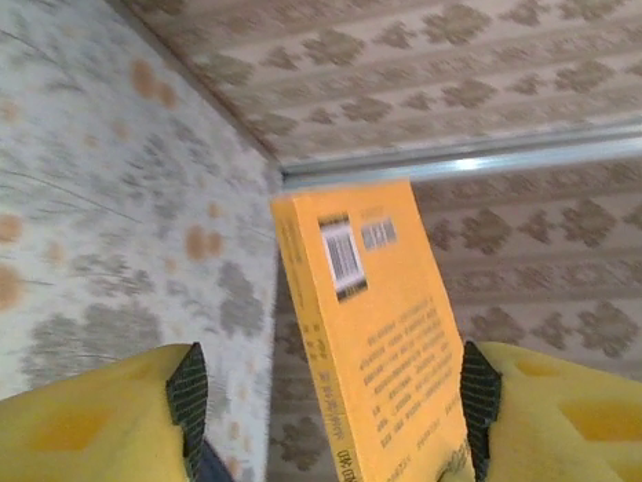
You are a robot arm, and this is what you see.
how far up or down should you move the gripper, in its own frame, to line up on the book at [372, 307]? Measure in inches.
4.2 inches down.
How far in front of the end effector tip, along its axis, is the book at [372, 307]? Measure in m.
0.144 metres.
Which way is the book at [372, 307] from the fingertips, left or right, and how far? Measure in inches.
0.9 inches to the right.
